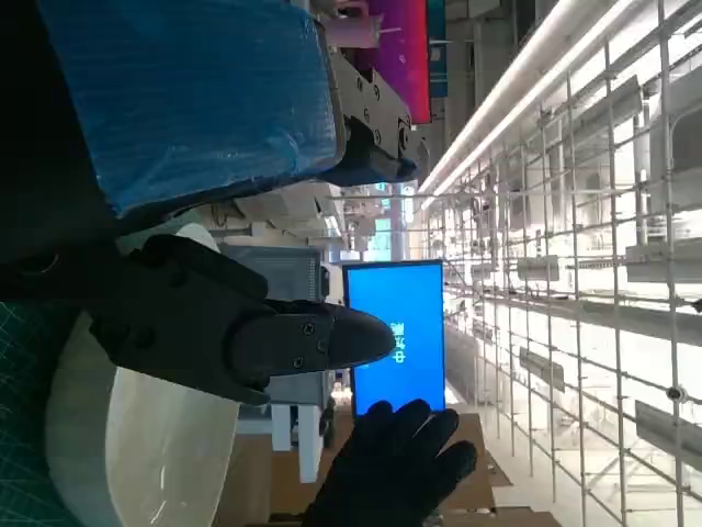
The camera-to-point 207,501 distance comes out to 0.38 m.
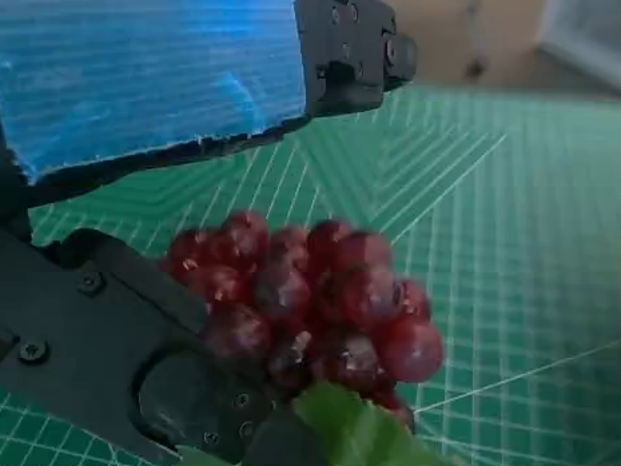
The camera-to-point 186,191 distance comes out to 0.26 m.
